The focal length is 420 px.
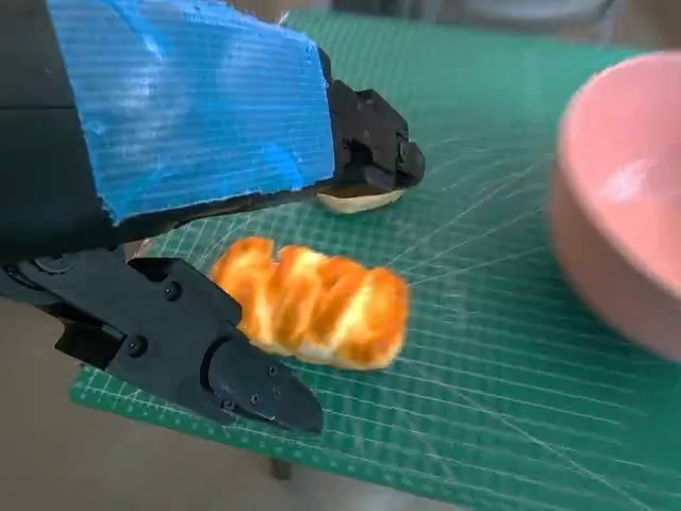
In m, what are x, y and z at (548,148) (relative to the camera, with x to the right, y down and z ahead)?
(0.173, -0.091, 0.342)

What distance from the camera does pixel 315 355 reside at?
21.9 centimetres

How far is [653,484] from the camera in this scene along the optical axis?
21.1cm

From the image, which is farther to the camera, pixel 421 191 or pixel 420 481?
pixel 421 191

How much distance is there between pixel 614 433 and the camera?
22.4 cm

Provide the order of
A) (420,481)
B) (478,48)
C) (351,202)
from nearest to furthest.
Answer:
(420,481) → (351,202) → (478,48)

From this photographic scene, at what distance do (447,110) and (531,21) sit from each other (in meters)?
0.788

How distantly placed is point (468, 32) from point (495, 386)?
1.216 ft

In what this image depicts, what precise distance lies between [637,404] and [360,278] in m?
0.173

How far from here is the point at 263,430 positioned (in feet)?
0.733

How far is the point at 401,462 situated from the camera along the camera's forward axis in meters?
0.216

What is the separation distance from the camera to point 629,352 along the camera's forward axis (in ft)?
0.815

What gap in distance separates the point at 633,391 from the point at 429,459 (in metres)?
0.126

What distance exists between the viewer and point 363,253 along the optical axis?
285mm

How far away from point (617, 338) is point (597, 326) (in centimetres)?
1.3

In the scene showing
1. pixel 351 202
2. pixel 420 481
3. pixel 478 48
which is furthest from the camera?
pixel 478 48

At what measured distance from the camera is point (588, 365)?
244mm

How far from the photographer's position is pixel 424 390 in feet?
0.774

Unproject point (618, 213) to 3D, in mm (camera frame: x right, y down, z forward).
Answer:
(191, -31, 282)

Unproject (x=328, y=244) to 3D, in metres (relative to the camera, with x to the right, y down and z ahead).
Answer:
(-0.007, -0.010, 0.290)

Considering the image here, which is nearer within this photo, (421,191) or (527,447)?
(527,447)

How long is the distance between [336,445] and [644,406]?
0.174 meters

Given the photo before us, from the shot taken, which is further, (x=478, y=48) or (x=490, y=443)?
(x=478, y=48)
